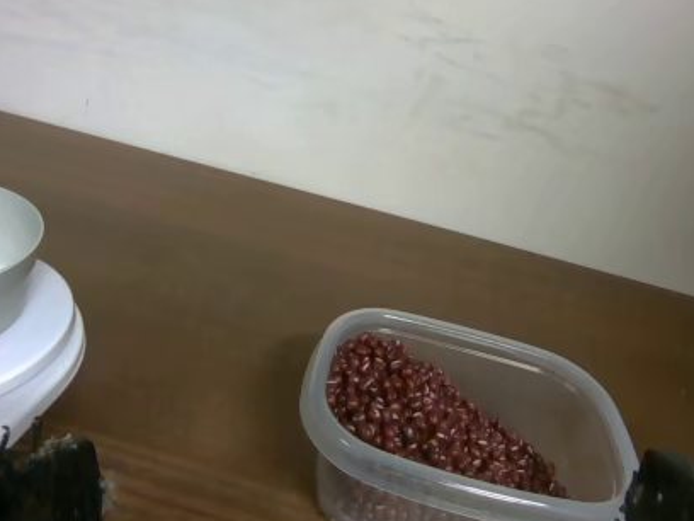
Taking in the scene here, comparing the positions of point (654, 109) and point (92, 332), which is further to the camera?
point (654, 109)

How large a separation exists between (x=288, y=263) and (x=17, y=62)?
39.3 cm

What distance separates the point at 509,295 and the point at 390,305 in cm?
13.6

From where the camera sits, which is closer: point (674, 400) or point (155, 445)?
point (155, 445)

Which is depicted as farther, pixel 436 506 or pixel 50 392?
pixel 50 392

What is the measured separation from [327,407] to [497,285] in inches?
13.40

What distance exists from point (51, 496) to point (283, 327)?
1.072ft

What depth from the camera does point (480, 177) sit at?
0.600 m

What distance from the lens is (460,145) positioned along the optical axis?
58.8 cm

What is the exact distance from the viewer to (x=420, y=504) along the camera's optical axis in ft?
0.789

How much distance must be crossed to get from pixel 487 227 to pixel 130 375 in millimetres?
423

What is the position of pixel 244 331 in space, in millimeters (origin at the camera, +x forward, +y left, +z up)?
(394, 72, -50)

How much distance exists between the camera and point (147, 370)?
341 millimetres

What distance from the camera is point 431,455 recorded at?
0.252m

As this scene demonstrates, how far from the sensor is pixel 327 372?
26.1 centimetres

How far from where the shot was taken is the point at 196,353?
364 millimetres

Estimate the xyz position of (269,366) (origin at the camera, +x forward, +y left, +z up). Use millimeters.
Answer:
(368, 51, -70)

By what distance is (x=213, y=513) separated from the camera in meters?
0.268

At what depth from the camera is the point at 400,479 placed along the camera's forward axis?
225 mm

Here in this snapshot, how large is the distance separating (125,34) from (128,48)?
0.013 metres

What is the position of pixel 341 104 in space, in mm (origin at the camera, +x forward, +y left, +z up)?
(586, 6, 164)

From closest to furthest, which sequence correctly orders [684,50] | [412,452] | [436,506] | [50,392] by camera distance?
[436,506], [412,452], [50,392], [684,50]

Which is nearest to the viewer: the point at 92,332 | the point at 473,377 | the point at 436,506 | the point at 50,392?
the point at 436,506
